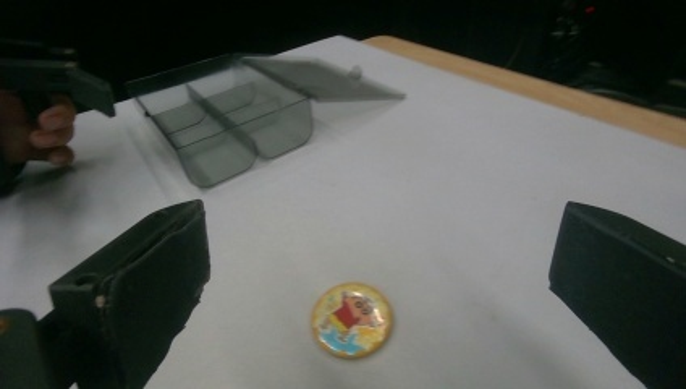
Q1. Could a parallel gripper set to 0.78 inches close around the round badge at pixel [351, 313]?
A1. No.

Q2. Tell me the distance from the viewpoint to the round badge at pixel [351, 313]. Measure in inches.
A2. Approximately 7.6 inches.

